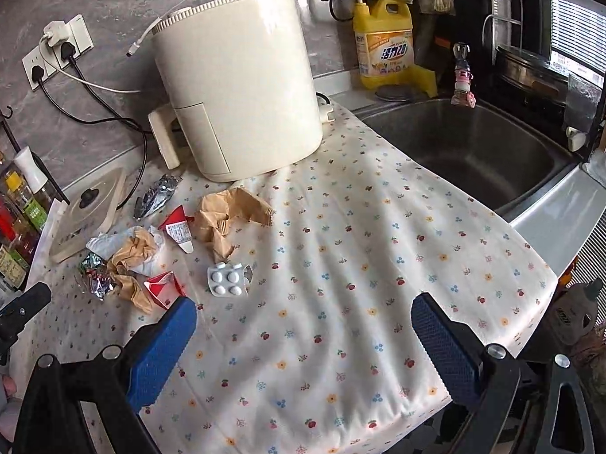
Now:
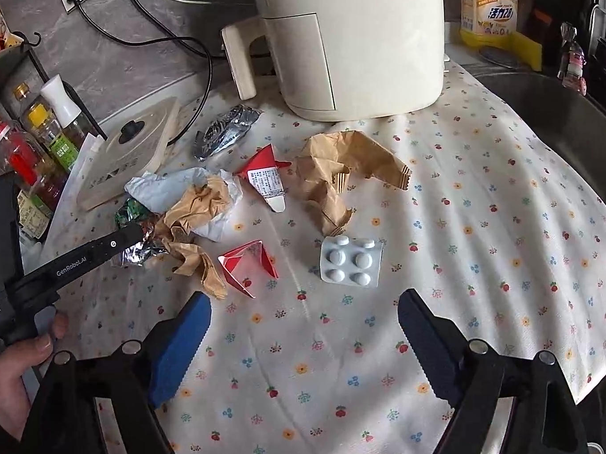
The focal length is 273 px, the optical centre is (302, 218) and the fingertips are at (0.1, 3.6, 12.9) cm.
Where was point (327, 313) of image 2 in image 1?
[215, 316]
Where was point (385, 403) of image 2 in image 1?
[254, 376]
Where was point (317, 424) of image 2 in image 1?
[210, 393]
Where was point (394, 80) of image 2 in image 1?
[272, 141]
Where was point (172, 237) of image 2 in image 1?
[117, 272]
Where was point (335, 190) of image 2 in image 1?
[220, 233]
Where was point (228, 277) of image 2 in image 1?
[153, 298]
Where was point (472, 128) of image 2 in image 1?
[341, 167]
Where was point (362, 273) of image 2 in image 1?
[234, 286]
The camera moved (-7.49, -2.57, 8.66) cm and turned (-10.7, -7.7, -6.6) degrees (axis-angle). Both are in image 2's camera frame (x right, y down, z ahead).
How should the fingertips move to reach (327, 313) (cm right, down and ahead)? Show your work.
Same point in image 1: (215, 316)
Lens distortion: too large to triangulate
Estimated depth ≈ 17.9 cm
Right of the camera ≈ 1.7 cm
Down from the camera ≈ 6.5 cm
From the fingertips = (right, down, depth) - fingertips = (1.7, 6.5, 17.9) - (0.1, 3.6, 12.9) = (1.6, 2.9, 5.0) cm
Between the fingers? no
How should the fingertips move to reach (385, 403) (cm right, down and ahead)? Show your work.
Same point in image 1: (254, 376)
Lens distortion: too large to triangulate
Estimated depth ≈ 13.3 cm
Right of the camera ≈ 5.1 cm
Down from the camera ≈ 11.4 cm
From the fingertips = (right, down, depth) - fingertips = (5.1, 11.4, 13.3) - (0.1, 3.6, 12.9) = (5.0, 7.8, 0.4) cm
Between the fingers? no
